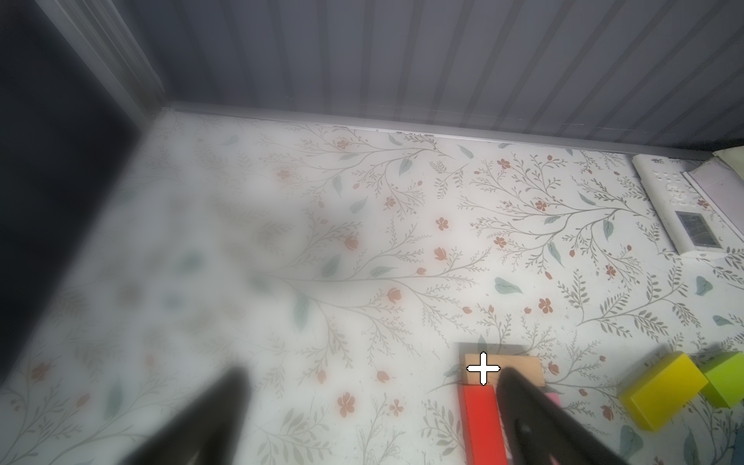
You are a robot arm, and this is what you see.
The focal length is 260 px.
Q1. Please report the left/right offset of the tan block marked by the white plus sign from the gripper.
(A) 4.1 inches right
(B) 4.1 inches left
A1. A

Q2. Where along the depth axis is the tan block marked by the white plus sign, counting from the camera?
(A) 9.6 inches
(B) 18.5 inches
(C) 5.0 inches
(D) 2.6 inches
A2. A

